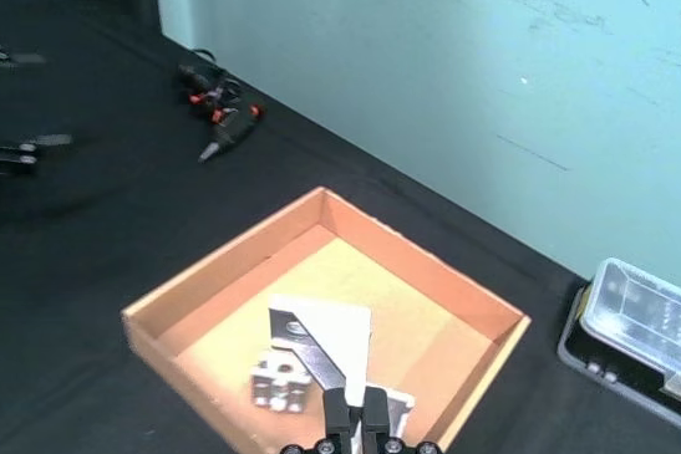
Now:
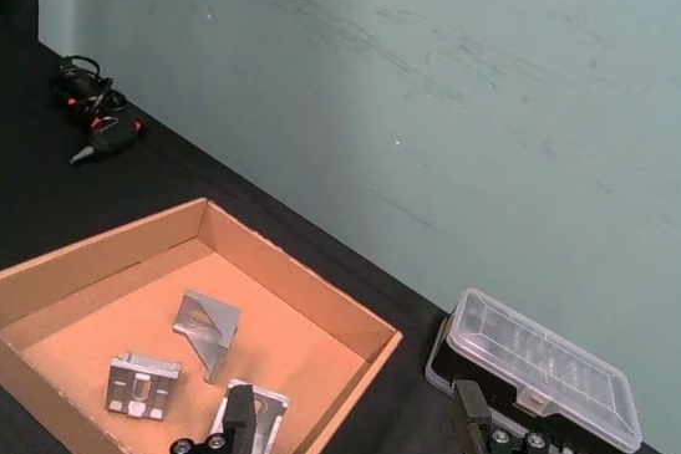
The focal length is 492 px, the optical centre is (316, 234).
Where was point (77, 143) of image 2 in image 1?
[203, 138]
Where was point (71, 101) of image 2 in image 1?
[193, 98]
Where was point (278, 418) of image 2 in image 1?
[403, 416]
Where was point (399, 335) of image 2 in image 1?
[526, 320]
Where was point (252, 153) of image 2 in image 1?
[368, 106]
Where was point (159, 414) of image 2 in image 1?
[298, 408]
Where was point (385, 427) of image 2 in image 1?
[513, 412]
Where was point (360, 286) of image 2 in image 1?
[485, 258]
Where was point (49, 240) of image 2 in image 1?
[191, 243]
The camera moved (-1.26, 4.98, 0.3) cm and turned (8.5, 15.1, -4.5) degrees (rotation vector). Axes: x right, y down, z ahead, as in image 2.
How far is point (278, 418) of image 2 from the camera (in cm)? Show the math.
Match in image 1: (403, 416)
Lens distortion: small
Corrected for the turn = (403, 416) rotated by (-8.5, -15.1, 4.5) degrees = (255, 504)
Shift in y = 504 − 418 = 86 px
Pixels from centre = 504 − 234 = 270 px
Depth = (focal length × move down − pixels from centre × move ahead) ÷ shift = (492 × 4.98 − 270 × 0.3) ÷ 86 = (2450.16 − 81) ÷ 86 = 2369.16 ÷ 86 = 27.5 cm
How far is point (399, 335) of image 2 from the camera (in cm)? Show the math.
Match in image 1: (526, 320)
Lens distortion: small
Corrected for the turn = (526, 320) rotated by (-8.5, -15.1, 4.5) degrees = (380, 400)
Shift in y = 400 − 335 = 65 px
Pixels from centre = 400 − 234 = 166 px
Depth = (focal length × move down − pixels from centre × move ahead) ÷ shift = (492 × 4.98 − 166 × 0.3) ÷ 65 = (2450.16 − 49.8) ÷ 65 = 2400.36 ÷ 65 = 36.9 cm
